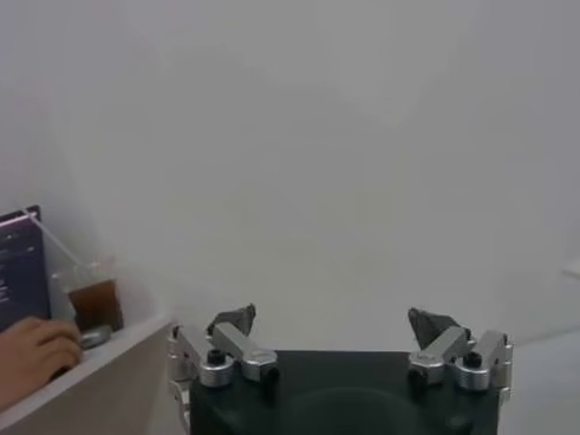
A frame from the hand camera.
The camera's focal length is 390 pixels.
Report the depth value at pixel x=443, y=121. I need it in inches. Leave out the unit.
23.9

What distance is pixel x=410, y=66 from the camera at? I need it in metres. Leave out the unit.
0.611

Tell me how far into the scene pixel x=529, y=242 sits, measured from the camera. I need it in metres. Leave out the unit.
0.595

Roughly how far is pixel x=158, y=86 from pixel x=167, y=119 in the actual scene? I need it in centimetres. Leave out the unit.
5.9

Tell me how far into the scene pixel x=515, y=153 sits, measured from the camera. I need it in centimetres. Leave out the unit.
58.8

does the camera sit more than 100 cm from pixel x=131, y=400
no

